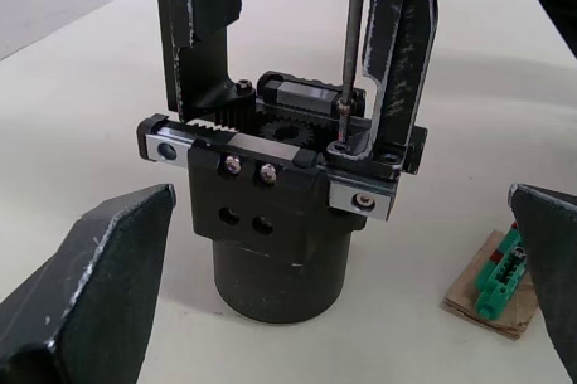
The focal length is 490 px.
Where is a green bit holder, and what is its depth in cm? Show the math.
Position in the image: (499, 278)
Opposite edges: (486, 263), (518, 283)
Apparent span = √((518 − 486)² + (283 − 263)²) = 38 px
True span ≈ 1.3 cm
Depth = focal length × true span ÷ apparent span = 490 × 1.3 ÷ 38 = 16.8 cm
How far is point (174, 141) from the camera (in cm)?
13.9
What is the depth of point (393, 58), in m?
0.12
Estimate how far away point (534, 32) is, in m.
0.43
